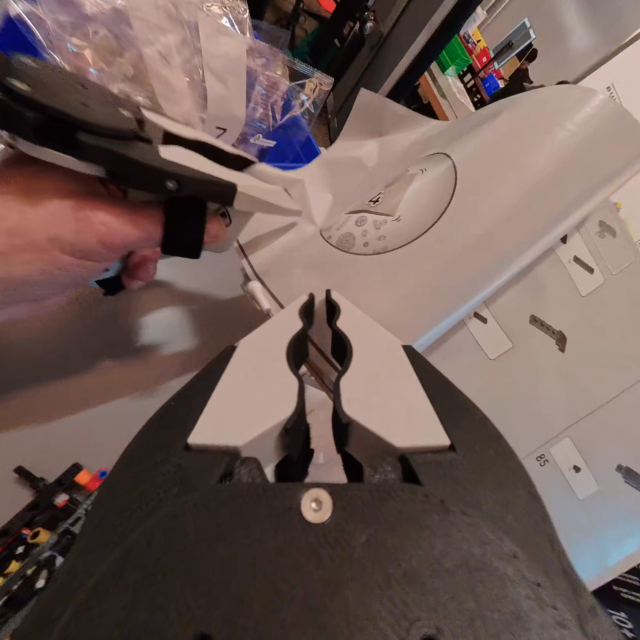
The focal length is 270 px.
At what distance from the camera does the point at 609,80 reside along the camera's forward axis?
0.559 ft

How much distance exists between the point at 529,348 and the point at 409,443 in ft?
0.529

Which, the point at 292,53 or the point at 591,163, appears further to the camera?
the point at 292,53

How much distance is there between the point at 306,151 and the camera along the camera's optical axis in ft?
1.247

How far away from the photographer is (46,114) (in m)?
0.111

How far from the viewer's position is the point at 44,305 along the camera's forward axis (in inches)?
6.31

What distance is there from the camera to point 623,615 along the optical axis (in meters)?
0.248

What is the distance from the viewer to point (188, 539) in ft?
0.148

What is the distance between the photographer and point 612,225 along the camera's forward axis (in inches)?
6.88

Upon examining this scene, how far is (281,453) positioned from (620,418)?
0.748 ft

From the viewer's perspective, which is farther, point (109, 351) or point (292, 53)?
point (292, 53)

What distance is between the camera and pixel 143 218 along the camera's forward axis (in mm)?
147

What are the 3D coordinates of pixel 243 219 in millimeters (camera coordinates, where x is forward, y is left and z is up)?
(187, 54, 70)

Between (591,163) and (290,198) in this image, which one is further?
(290,198)

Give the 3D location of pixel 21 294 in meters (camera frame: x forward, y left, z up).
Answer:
(0.139, 0.154, 0.013)

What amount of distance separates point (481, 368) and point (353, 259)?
0.112m

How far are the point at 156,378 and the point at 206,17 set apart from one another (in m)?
0.306
